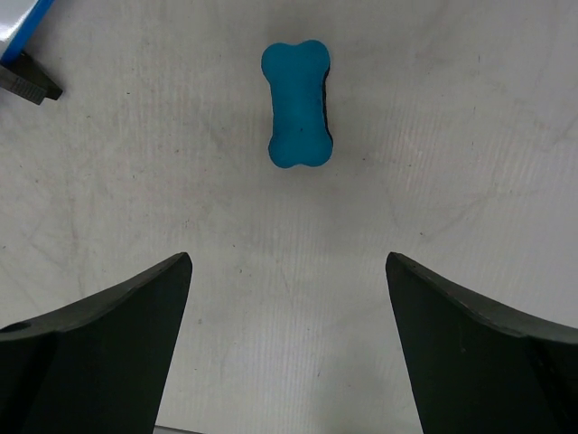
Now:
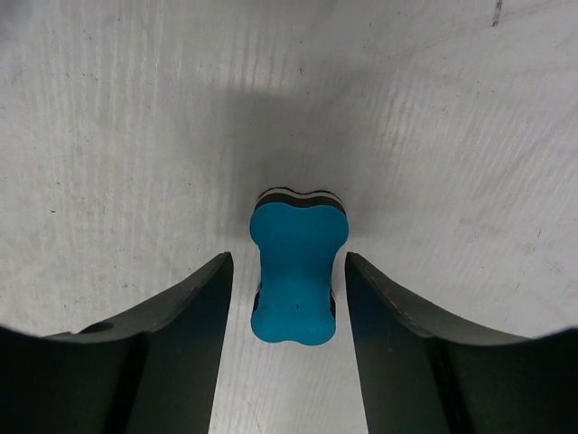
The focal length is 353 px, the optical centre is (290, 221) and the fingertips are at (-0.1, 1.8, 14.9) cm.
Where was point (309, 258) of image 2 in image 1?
[305, 83]
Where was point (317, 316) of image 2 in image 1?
[317, 136]
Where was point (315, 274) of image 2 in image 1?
[311, 97]
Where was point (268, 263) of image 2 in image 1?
[277, 94]
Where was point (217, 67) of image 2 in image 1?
out of view
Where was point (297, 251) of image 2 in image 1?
[296, 79]
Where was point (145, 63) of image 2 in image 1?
out of view
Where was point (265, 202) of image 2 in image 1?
[270, 45]
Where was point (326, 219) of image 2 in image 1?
[312, 49]
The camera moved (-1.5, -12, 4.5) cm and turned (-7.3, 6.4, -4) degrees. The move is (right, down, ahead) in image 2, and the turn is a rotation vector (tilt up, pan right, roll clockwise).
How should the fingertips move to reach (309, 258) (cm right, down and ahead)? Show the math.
Match in image 1: (305, 83)
Lens distortion: small
Without the rotation = (305, 83) rotated by (7.3, -6.4, 4) degrees = (277, 28)
Disparity in y = 28 - 258 = -230 px
Pixels from centre = 28 - 221 = -193 px
Depth = (focal length * move down - pixels from centre * move ahead) / disparity = (353 * (-12) - (-193) * 4.5) / (-230) = (-4236 - (-868.5)) / (-230) = -3367.5 / (-230) = 14.6 cm
Right of the camera = (x - centre x) * depth / focal length = (309 - 290) * 14.6 / 353 = 0.8 cm
Down from the camera = (y - centre y) * depth / focal length = (258 - 221) * 14.6 / 353 = 1.5 cm
From the fingertips = (right, down, depth) - fingertips = (0.8, 1.5, 14.6) - (-0.1, 1.8, 14.9) = (0.9, -0.3, -0.3) cm
If I closed now, would that point be between the fingertips? yes
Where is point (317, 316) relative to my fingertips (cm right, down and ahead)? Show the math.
Match in image 1: (317, 136)
Lens distortion: small
Without the rotation = (317, 136) rotated by (7.3, -6.4, 4) degrees = (285, 88)
Disparity in y = 88 - 316 = -228 px
Pixels from centre = 88 - 221 = -133 px
Depth = (focal length * move down - pixels from centre * move ahead) / disparity = (353 * (-12) - (-133) * 4.5) / (-228) = (-4236 - (-598.5)) / (-228) = -3637.5 / (-228) = 16.0 cm
Right of the camera = (x - centre x) * depth / focal length = (317 - 290) * 16.0 / 353 = 1.2 cm
Down from the camera = (y - centre y) * depth / focal length = (316 - 221) * 16.0 / 353 = 4.3 cm
From the fingertips = (right, down, depth) - fingertips = (1.2, 4.3, 16.0) - (-0.1, 1.8, 14.9) = (1.3, 2.5, 1.1) cm
If I closed now, would that point be between the fingertips? no
